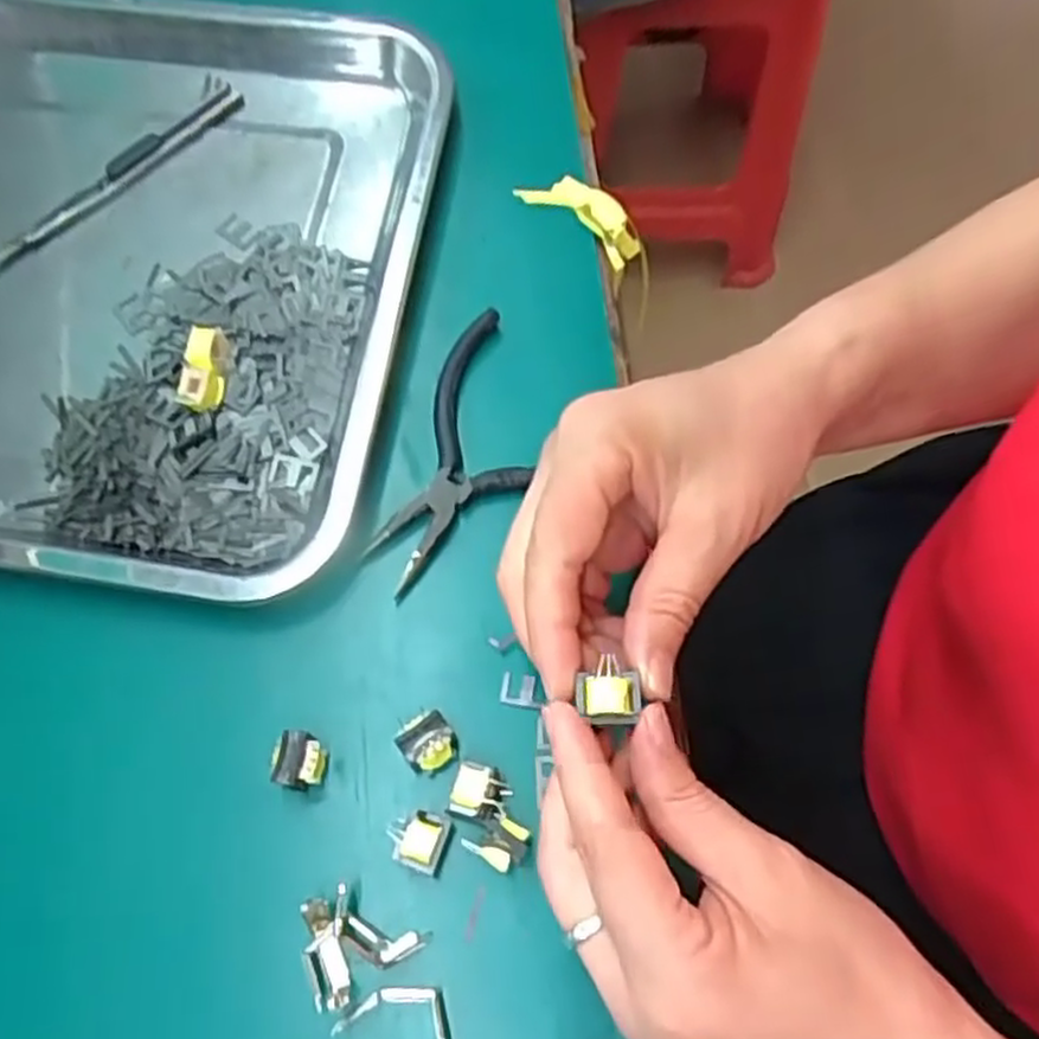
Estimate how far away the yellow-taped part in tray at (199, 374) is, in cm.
35.7
